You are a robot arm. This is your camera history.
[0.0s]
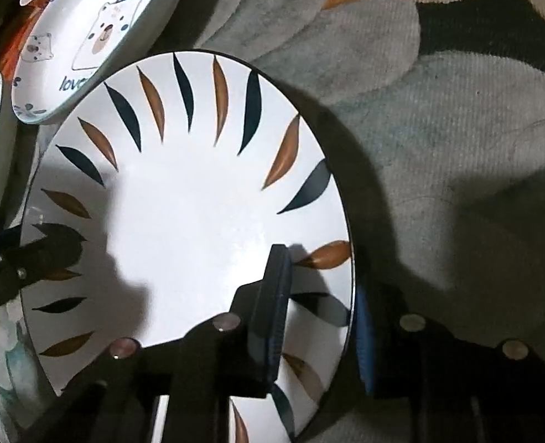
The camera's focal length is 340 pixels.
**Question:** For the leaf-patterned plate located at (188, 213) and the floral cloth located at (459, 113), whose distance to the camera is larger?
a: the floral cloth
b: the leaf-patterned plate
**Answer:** b

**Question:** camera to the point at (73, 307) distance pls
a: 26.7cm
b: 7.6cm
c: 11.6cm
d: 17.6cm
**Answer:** d

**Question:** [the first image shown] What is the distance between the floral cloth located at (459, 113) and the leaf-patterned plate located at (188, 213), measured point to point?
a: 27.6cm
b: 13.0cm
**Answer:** b

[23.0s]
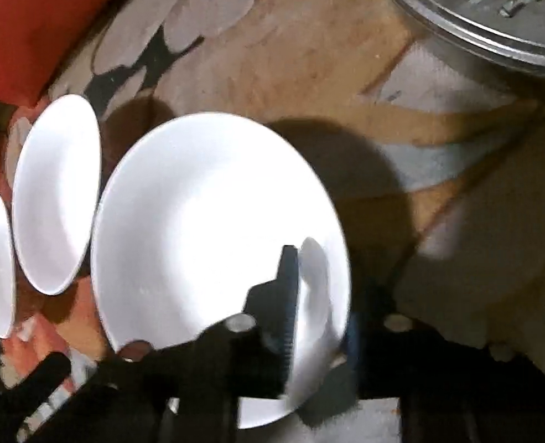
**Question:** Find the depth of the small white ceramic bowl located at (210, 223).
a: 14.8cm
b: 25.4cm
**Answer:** a

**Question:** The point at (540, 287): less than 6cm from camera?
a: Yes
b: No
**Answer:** b

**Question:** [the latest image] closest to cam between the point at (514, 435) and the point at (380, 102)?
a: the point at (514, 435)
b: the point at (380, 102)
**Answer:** a

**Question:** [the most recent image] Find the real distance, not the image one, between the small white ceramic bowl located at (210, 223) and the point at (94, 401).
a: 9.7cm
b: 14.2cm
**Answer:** a

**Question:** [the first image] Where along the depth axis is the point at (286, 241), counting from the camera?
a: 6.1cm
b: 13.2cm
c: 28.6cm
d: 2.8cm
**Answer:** b

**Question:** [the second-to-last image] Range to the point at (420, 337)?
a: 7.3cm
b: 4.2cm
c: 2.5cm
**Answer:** a

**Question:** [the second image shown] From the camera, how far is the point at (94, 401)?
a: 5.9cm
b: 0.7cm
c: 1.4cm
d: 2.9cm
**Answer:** a

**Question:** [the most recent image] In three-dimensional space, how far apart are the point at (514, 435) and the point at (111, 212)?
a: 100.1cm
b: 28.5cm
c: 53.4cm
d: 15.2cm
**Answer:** d

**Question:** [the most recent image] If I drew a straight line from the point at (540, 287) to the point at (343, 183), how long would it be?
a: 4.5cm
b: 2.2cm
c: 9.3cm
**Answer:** c

